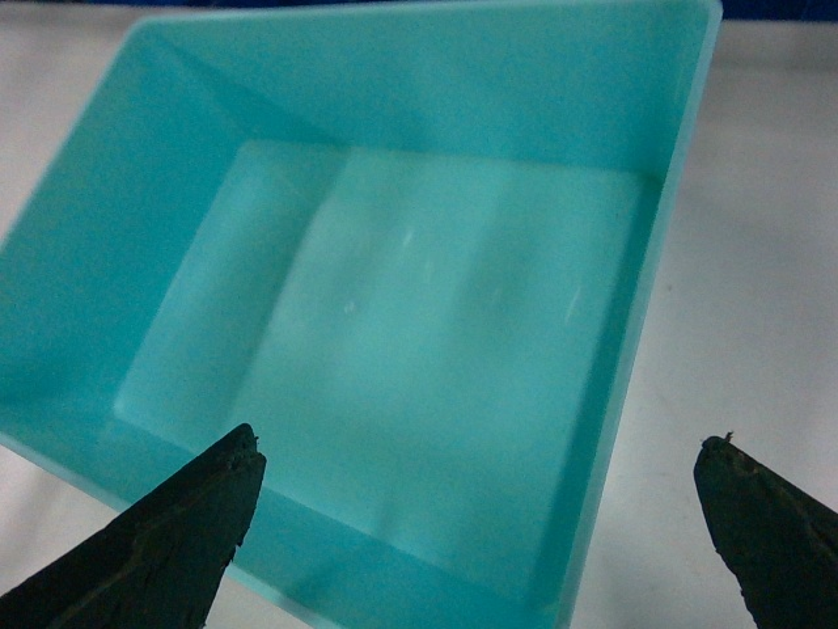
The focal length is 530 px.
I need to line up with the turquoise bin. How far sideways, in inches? Left by 2.1 inches.
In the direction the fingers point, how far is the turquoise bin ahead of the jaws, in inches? 9.2 inches.
